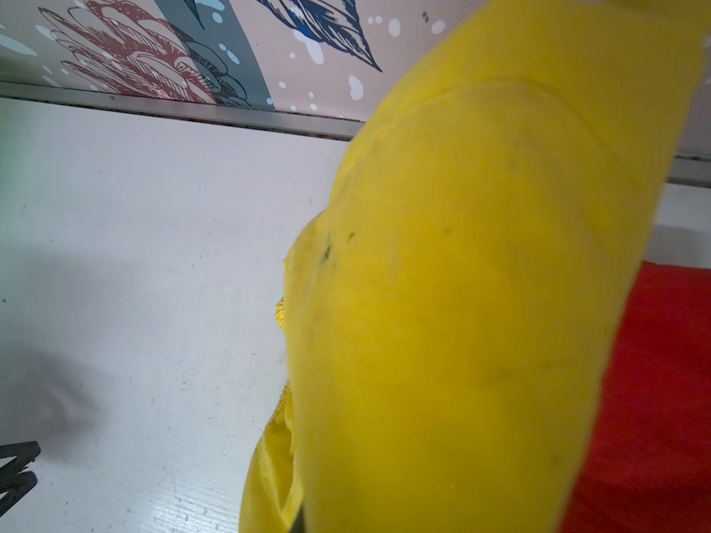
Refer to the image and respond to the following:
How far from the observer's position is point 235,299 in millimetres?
325

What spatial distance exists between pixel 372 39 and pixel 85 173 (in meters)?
0.394

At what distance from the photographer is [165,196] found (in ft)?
1.188

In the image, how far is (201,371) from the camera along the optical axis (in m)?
0.314

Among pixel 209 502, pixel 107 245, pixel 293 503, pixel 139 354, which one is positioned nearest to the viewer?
pixel 293 503

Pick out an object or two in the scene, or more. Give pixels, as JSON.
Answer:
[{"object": "yellow shorts", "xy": [476, 300]}, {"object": "red shorts", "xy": [684, 392]}]

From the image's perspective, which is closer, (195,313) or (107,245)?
(195,313)

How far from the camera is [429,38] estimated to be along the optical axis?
27.1 cm

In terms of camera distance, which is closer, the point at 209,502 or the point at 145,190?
the point at 209,502

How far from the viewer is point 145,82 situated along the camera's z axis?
15.69 inches

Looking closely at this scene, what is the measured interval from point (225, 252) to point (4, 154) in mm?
376

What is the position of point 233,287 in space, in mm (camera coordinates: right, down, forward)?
(-135, 21, 328)

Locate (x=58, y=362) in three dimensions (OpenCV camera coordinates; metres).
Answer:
(-0.339, 0.103, 0.334)

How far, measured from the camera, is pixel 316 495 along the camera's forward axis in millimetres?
65

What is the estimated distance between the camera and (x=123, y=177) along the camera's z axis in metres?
0.375

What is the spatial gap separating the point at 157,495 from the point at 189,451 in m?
0.049

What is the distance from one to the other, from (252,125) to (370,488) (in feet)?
1.366

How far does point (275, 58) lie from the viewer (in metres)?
0.324
